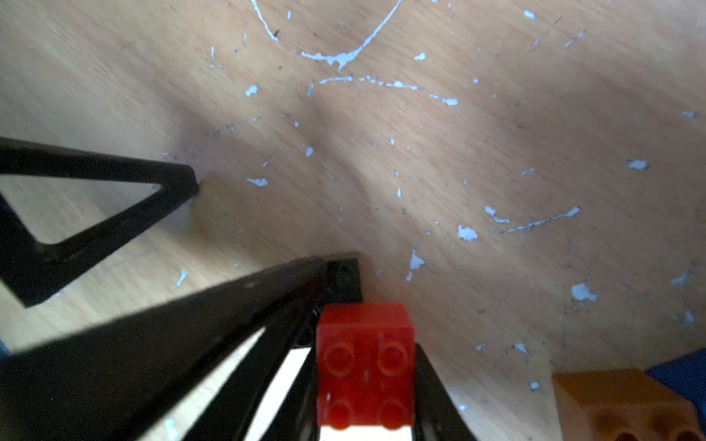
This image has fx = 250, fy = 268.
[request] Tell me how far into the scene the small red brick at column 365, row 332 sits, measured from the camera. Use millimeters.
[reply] That's 76 millimeters.
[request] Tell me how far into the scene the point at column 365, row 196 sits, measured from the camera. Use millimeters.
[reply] That's 118 millimeters.
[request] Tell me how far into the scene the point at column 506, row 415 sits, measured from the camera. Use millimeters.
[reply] That's 105 millimeters.
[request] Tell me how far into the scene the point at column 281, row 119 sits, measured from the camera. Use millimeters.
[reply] That's 127 millimeters.
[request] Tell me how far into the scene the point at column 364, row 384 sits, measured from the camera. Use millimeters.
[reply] That's 76 millimeters.
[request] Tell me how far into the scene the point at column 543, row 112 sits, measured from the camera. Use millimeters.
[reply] That's 106 millimeters.
